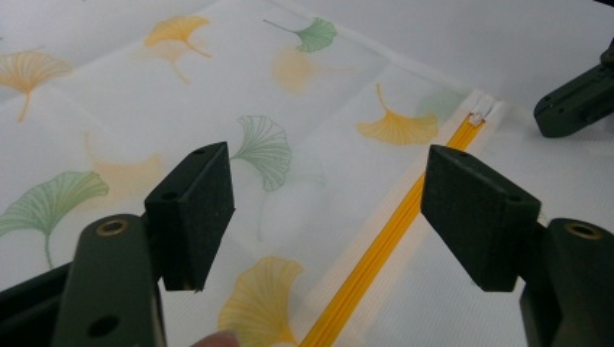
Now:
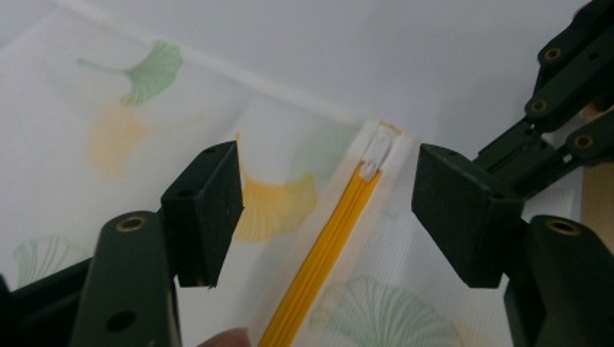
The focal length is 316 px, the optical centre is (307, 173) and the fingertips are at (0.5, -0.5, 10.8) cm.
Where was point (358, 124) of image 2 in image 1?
[467, 92]
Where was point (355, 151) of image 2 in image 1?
[465, 106]
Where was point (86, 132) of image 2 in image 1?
[273, 62]
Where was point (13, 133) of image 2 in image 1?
[224, 55]
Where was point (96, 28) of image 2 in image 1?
[272, 3]
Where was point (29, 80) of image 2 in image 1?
[231, 26]
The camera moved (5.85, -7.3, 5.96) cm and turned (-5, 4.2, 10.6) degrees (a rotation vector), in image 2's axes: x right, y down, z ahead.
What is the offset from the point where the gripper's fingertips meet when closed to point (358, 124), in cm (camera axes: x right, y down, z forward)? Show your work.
Same point in image 1: (467, 92)
Lens distortion: small
Corrected for the turn = (467, 92) rotated by (5, -4.2, -10.6) degrees = (423, 39)
Shift in y = 39 - 124 = -85 px
Pixels from centre = 39 - 173 = -134 px
Depth = (focal length · move down - pixels from centre · move ahead) / shift = (316 · (-7.3) - (-134) · 5.96) / (-85) = (-2306.8 - (-798.64)) / (-85) = -1508.16 / (-85) = 17.7 cm
Right of the camera = (x - centre x) · depth / focal length = (358 - 307) · 17.7 / 316 = 2.9 cm
Down from the camera = (y - centre y) · depth / focal length = (124 - 173) · 17.7 / 316 = -2.7 cm
From the fingertips = (right, down, depth) - fingertips = (2.9, -2.7, 17.7) - (0.5, -0.5, 10.8) = (2.4, -2.2, 6.9) cm
Would the fingertips close on that exact spot? no
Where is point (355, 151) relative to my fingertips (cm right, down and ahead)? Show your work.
Same point in image 1: (465, 106)
Lens distortion: small
Corrected for the turn = (465, 106) rotated by (5, -4.2, -10.6) degrees = (424, 53)
Shift in y = 53 - 151 = -98 px
Pixels from centre = 53 - 173 = -120 px
Depth = (focal length · move down - pixels from centre · move ahead) / shift = (316 · (-7.3) - (-120) · 5.96) / (-98) = (-2306.8 - (-715.2)) / (-98) = -1591.6 / (-98) = 16.2 cm
Right of the camera = (x - centre x) · depth / focal length = (355 - 307) · 16.2 / 316 = 2.5 cm
Down from the camera = (y - centre y) · depth / focal length = (151 - 173) · 16.2 / 316 = -1.1 cm
From the fingertips = (right, down, depth) - fingertips = (2.5, -1.1, 16.2) - (0.5, -0.5, 10.8) = (2.0, -0.6, 5.4) cm
Would the fingertips close on that exact spot? no
